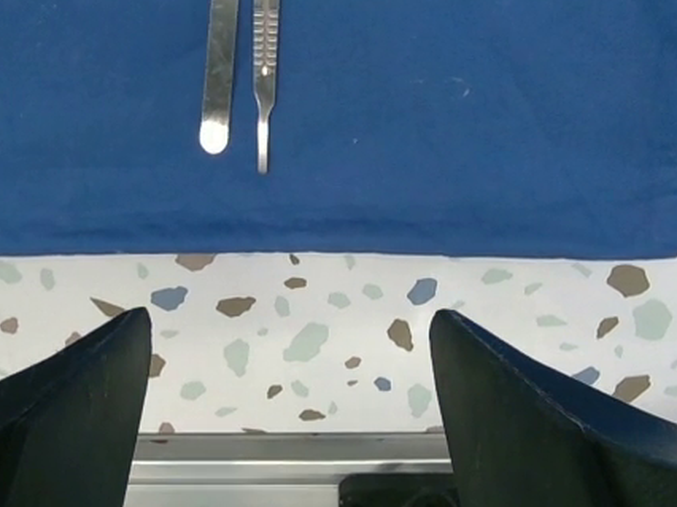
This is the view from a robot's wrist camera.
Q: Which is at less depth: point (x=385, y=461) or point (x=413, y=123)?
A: Point (x=413, y=123).
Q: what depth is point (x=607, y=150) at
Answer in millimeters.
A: ~248 millimetres.
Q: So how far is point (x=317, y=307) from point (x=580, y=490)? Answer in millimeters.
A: ~231 millimetres.
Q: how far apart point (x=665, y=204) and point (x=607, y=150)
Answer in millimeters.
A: ~31 millimetres.
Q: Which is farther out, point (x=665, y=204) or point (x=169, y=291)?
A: Point (x=169, y=291).
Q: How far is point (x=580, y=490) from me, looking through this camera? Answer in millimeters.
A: ~74 millimetres.
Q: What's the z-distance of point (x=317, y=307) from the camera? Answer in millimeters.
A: ~302 millimetres.
